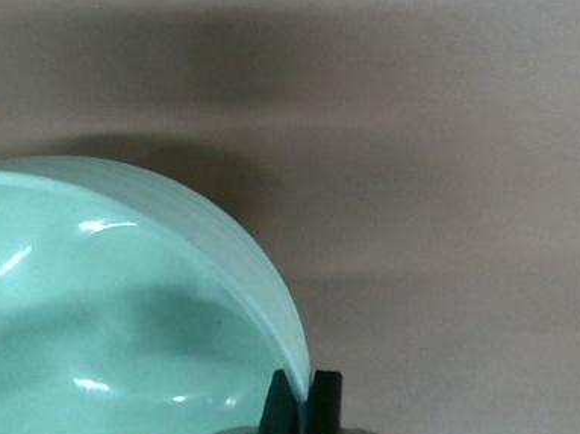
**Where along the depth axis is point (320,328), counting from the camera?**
8.9 inches

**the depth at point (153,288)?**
7.9 inches

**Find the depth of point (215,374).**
8.0 inches

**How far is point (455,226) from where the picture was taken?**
7.9 inches

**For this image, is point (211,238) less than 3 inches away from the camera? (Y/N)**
N

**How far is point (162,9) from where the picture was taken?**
7.1 inches

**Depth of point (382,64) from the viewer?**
7.1 inches

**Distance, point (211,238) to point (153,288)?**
2.5 inches

